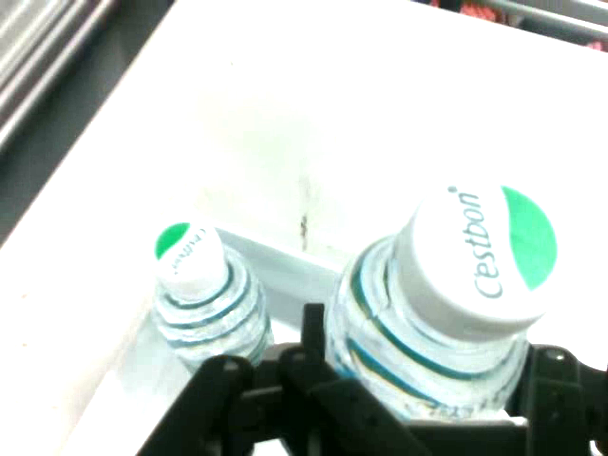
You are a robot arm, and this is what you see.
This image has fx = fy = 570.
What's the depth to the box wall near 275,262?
approx. 400 mm
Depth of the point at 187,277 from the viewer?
approx. 242 mm
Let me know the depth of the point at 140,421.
approx. 387 mm
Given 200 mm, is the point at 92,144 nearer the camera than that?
no
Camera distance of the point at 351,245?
approx. 453 mm
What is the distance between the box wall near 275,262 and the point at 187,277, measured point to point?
approx. 160 mm
